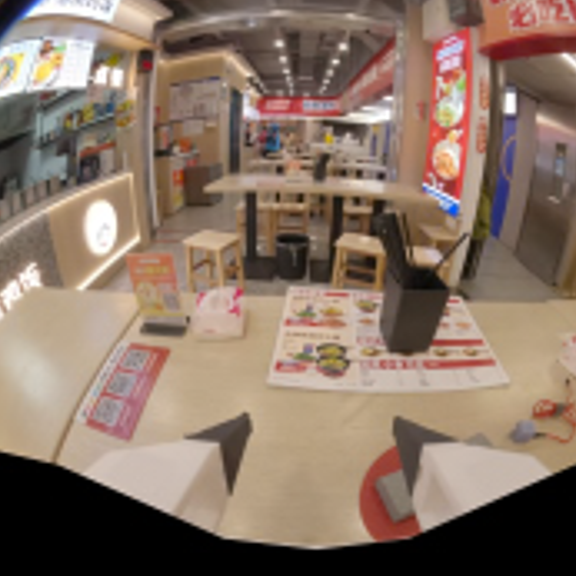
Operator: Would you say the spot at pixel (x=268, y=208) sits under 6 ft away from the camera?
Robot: No.
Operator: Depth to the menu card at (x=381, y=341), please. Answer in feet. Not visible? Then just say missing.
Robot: 1.6 ft.
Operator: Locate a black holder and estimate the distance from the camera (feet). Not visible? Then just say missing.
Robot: (x=411, y=314), 1.4 ft
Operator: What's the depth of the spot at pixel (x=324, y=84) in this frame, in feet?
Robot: 19.3 ft.
